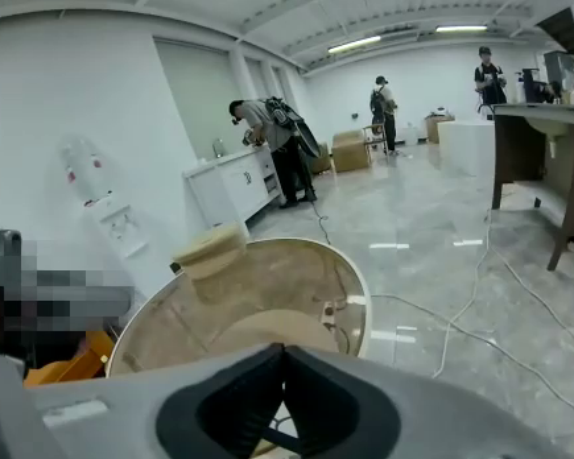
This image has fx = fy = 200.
Find the distance between the spot at pixel column 110, row 144 and the camera. A rough figure will do. Reply in plain English.
Depth: 1.3m.

How far off is the spot at pixel column 148, row 197 from whoever took this picture? A rough figure will do. Reply in plain English.
It's about 1.6m away.

Checking: how far is the spot at pixel column 417, row 137 from my camera right now? A rough figure will do. Reply in plain English.
Depth: 4.5m.

Find out if the spot at pixel column 195, row 191 is farther than 1m from the camera
Return a boolean.
True

